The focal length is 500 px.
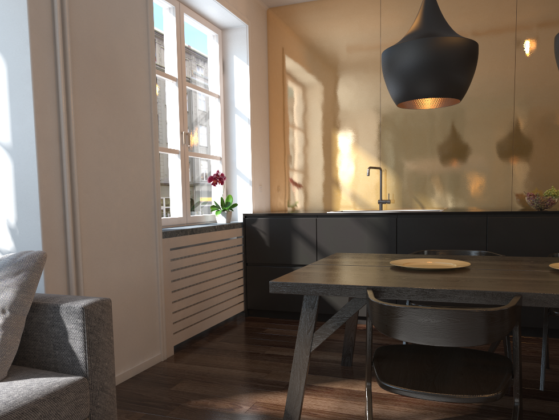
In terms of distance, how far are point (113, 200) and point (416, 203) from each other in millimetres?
2712

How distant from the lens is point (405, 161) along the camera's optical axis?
4479 millimetres

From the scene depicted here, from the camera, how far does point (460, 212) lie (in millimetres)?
3664

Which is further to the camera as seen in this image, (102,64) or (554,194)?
(554,194)

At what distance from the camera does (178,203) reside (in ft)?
46.5

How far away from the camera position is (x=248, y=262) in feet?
14.0

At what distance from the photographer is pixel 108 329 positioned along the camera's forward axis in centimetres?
182

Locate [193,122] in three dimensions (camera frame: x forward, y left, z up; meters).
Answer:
(51.78, 8.70, 8.85)

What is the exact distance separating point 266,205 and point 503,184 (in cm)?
208

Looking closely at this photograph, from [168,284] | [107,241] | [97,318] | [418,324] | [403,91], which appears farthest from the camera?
[168,284]

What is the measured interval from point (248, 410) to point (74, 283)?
1.03 metres

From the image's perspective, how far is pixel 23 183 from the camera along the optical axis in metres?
2.29

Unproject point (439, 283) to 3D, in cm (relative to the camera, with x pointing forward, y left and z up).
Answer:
(185, -59, -27)

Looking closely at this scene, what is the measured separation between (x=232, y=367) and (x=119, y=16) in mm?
2085

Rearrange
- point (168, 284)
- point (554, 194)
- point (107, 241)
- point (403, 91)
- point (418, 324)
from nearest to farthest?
point (418, 324) < point (403, 91) < point (107, 241) < point (168, 284) < point (554, 194)

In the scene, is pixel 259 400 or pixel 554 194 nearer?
pixel 259 400

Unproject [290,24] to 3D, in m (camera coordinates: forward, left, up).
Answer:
(4.81, -0.10, 1.71)

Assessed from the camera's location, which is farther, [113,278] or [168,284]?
[168,284]

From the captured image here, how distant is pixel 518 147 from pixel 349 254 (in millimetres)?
2144

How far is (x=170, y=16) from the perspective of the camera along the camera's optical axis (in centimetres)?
1411

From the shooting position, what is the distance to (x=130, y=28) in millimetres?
2921

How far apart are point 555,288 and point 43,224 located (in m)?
2.10

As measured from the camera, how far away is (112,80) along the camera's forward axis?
2761 mm
